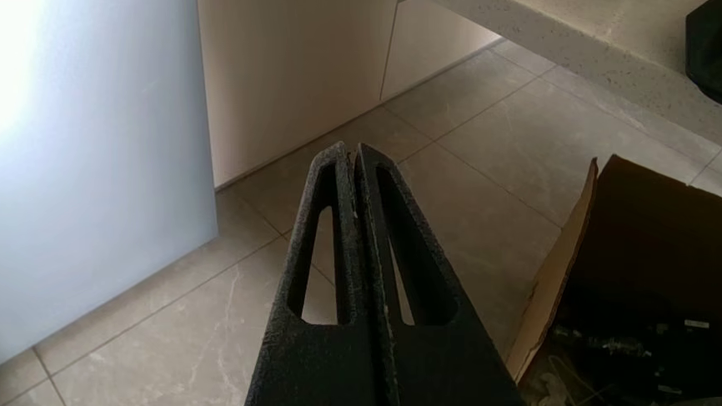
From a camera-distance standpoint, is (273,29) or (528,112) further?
(528,112)

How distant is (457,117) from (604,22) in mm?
1253

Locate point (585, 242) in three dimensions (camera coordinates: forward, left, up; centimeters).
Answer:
(122.5, -48.1, -8.3)

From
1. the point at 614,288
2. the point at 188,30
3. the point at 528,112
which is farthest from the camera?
the point at 528,112

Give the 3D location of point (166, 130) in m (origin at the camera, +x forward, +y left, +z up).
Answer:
(0.967, 0.363, 0.135)

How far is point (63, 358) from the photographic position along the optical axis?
1062 millimetres

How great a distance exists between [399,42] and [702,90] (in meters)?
1.15

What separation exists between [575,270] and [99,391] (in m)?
1.05

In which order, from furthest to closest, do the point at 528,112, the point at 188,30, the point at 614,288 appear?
the point at 528,112
the point at 614,288
the point at 188,30

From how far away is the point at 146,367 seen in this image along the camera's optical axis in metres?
1.08

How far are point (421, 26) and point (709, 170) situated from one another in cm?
99.1

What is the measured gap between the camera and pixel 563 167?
166.1cm

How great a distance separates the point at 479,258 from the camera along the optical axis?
1.39 meters

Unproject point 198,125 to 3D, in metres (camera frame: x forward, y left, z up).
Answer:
(1.020, 0.319, 0.151)

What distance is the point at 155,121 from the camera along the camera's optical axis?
93.6 cm

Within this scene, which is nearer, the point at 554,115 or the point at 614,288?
the point at 614,288

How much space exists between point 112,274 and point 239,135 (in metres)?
0.42

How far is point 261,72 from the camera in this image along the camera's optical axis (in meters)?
1.17

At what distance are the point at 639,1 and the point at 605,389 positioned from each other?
909mm

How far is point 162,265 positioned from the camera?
1.19 meters

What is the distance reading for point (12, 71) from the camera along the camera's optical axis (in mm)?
692

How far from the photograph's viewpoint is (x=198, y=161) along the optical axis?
3.539ft

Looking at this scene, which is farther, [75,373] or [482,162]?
[482,162]
